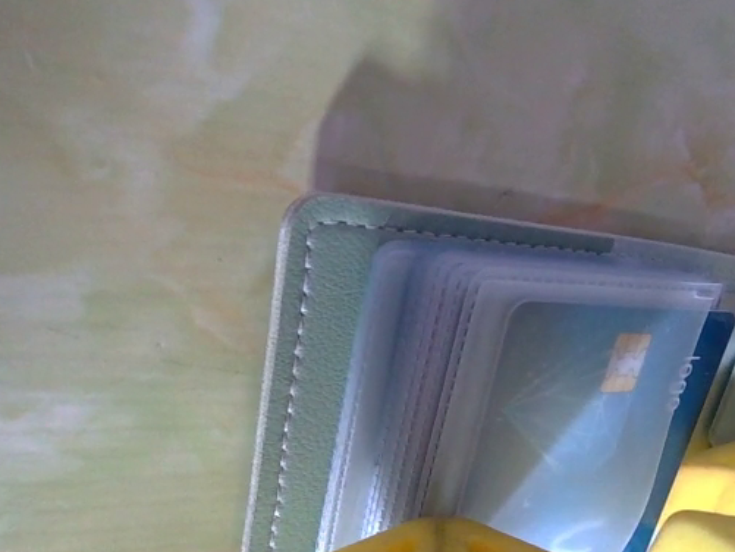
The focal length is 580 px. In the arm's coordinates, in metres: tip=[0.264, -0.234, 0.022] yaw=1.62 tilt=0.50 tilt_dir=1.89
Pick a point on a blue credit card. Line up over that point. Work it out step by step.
Blue credit card: at (721, 322)
Spot straight below the gripper: (439, 513)
Error right in the image ≈ 0.067 m
Error up in the image ≈ 0.022 m
Image right, in the arm's axes = (cos(yaw), sin(yaw)) = (cos(1.62), sin(1.62)) = (-0.049, 0.999)
Image up, in the arm's axes = (-sin(yaw), cos(yaw)) = (-0.999, -0.049)
Move = error right · image right + error up · image up = 0.067 · (-0.049, 0.999) + 0.022 · (-0.999, -0.049) = (-0.025, 0.066) m
Goal = tip + move = (0.264, -0.234) + (-0.025, 0.066) = (0.239, -0.168) m
Distance to move = √((-0.025)² + 0.066²) = 0.071 m
Already lined up (within 0.02 m)? 0.071 ≥ 0.02, so no
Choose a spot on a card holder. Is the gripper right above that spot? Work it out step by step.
Card holder: at (333, 237)
Spot straight below the gripper: (439, 513)
Error right in the image ≈ -0.012 m
Error up in the image ≈ 0.046 m
Image right, in the arm's axes = (cos(yaw), sin(yaw)) = (cos(1.62), sin(1.62)) = (-0.049, 0.999)
Image up, in the arm's axes = (-sin(yaw), cos(yaw)) = (-0.999, -0.049)
Move = error right · image right + error up · image up = -0.012 · (-0.049, 0.999) + 0.046 · (-0.999, -0.049) = (-0.045, -0.014) m
Goal = tip + move = (0.264, -0.234) + (-0.045, -0.014) = (0.219, -0.248) m
Distance to move = √((-0.045)² + (-0.014)²) = 0.047 m
Lined up (within 0.02 m)? 0.047 ≥ 0.02, so no
